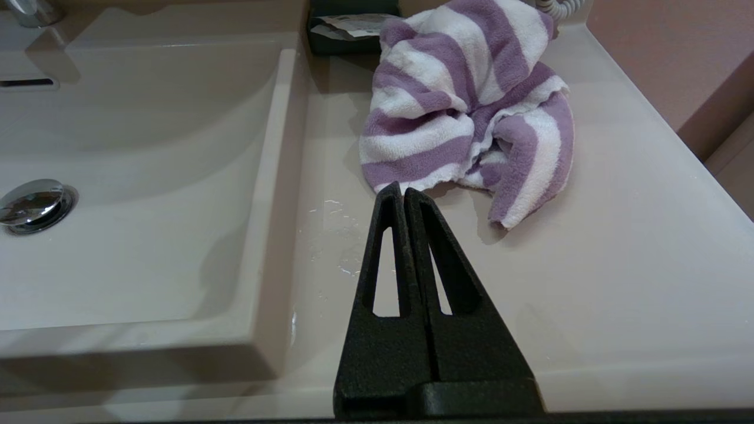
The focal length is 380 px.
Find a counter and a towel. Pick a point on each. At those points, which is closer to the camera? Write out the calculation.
Counter: at (618, 265), depth ≈ 26.9 cm
Towel: at (465, 111), depth ≈ 32.0 cm
Depths: 26.9 < 32.0
Closer: counter
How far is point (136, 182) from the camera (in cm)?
40.8
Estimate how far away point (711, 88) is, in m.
0.571
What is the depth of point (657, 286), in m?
0.257
